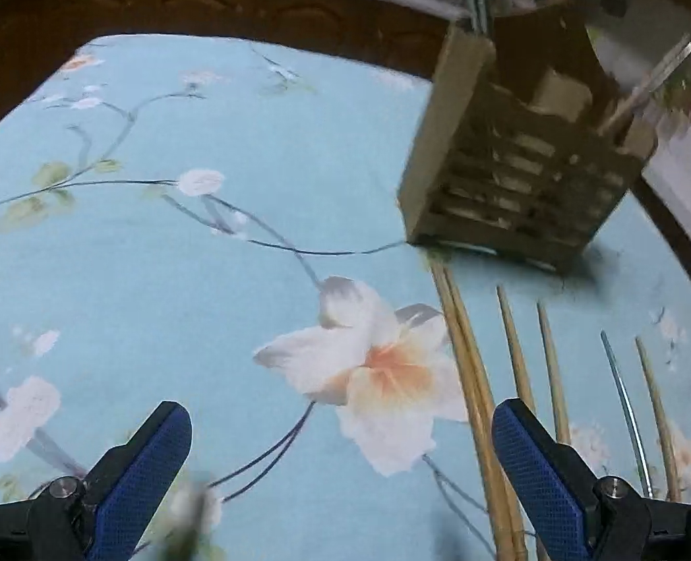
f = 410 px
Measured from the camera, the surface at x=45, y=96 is 28.8 centimetres away.
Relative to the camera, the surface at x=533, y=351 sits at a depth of 22.9 centimetres.
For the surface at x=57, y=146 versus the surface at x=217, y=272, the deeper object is the surface at x=57, y=146.
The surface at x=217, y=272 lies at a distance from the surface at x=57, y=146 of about 18.6 centimetres.
